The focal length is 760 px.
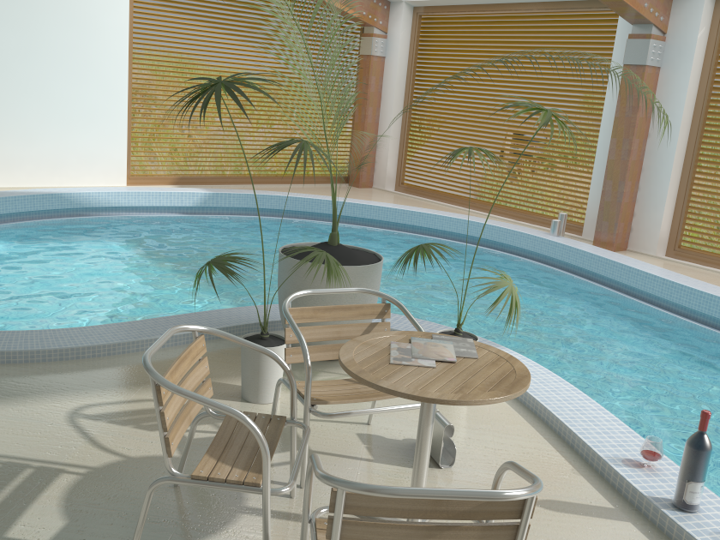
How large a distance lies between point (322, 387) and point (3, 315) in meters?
3.53

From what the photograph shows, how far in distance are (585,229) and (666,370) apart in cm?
423

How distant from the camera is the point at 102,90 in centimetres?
1026

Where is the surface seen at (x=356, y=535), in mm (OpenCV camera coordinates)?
(-10, 694, 1978)

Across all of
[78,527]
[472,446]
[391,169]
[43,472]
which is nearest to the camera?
[78,527]

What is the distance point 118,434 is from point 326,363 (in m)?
1.50

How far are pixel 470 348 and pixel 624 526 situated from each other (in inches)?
40.8

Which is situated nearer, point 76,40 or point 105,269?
point 105,269

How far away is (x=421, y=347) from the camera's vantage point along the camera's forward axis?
291cm

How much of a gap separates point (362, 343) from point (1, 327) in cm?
369

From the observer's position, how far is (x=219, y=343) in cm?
487

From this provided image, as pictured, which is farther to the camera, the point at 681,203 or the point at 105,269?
the point at 681,203

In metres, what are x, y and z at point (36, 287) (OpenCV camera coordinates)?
(-2.82, 0.15, 6.56)

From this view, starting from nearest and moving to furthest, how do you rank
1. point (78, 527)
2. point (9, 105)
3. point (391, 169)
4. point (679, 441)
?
point (78, 527)
point (679, 441)
point (9, 105)
point (391, 169)

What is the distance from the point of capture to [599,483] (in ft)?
11.5

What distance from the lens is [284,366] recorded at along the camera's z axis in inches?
118

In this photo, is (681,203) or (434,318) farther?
(681,203)

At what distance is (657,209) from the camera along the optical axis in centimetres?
915

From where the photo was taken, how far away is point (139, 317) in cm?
603

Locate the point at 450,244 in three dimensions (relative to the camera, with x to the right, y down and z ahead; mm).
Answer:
(1207, -337, 10196)

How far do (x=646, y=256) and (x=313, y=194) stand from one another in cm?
504

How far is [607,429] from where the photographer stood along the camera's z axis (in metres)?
3.92

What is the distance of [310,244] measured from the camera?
5049 mm
